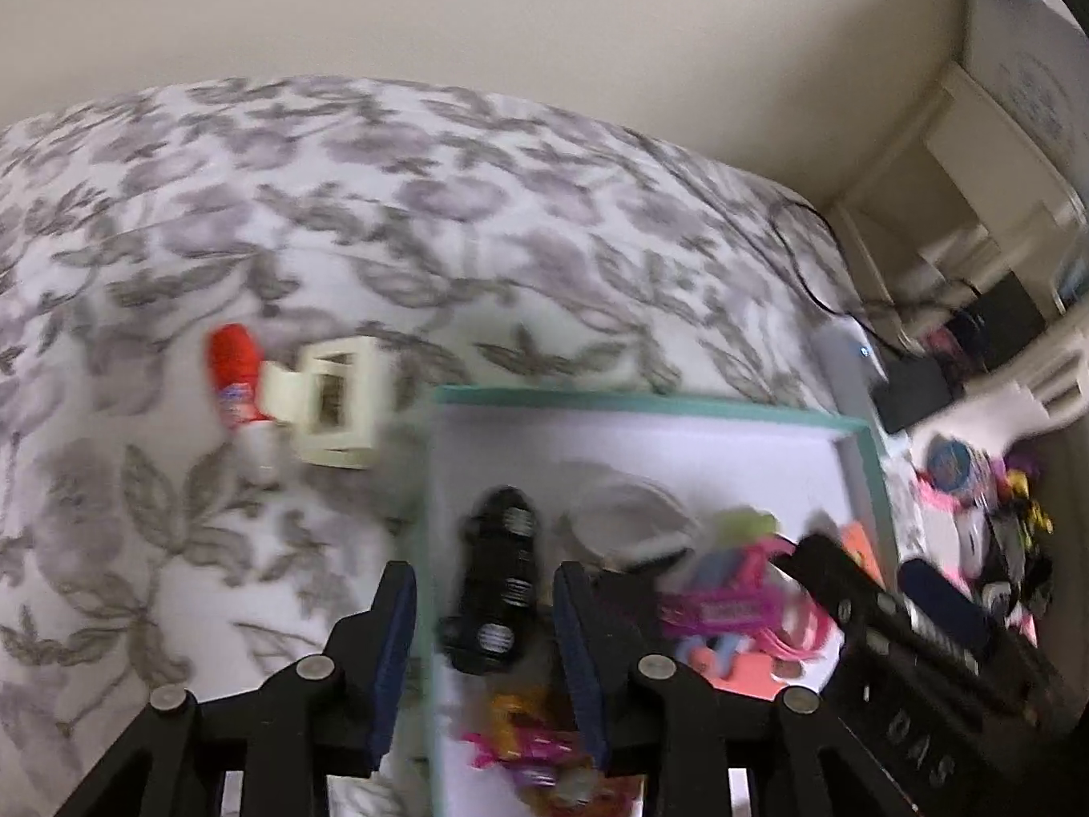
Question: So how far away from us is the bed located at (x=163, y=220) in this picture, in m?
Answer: 0.235 metres or so.

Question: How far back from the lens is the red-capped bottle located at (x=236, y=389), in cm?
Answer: Maybe 19.1 centimetres.

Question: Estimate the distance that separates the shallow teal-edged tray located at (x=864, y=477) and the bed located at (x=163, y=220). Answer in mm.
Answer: Close to 485 millimetres.

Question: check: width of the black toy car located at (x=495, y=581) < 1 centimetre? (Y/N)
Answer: N.

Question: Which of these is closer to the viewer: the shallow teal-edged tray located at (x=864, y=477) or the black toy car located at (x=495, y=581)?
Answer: the black toy car

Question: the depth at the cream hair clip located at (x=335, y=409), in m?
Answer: I'd say 0.195 metres.

